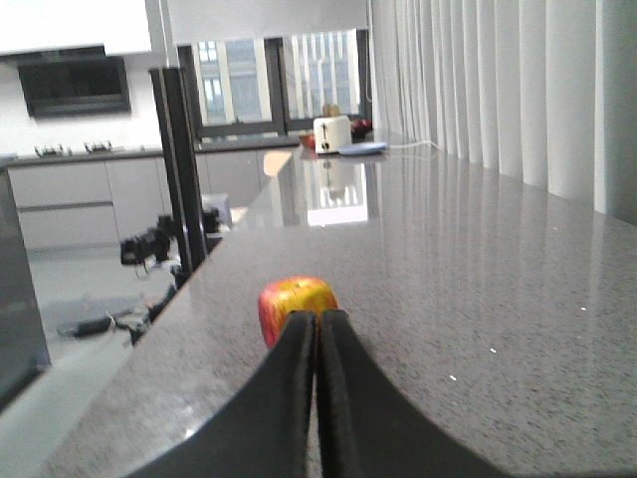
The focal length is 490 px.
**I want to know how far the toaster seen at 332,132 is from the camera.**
223.6 cm.

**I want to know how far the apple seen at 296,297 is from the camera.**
39.6 cm.

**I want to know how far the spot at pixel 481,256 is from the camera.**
65.8 cm.

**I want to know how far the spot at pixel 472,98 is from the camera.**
154.4 cm.

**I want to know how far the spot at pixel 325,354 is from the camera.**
10.1 cm.

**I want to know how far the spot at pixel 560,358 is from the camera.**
39.0 cm.

